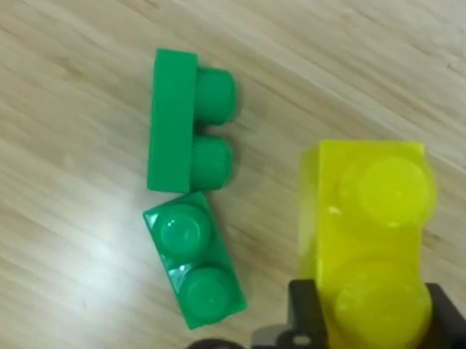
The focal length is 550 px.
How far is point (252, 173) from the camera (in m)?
0.284
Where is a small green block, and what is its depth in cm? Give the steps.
Position in the image: (182, 229)
Endpoints: (172, 201), (220, 321)
Apparent span = √((220 − 172)² + (321 − 201)²) = 129 px
Physical span ≈ 6.0 cm
Depth = focal length × physical span ÷ apparent span = 550 × 6.0 ÷ 129 = 25.6 cm
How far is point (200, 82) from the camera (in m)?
0.251
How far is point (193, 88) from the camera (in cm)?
24.8
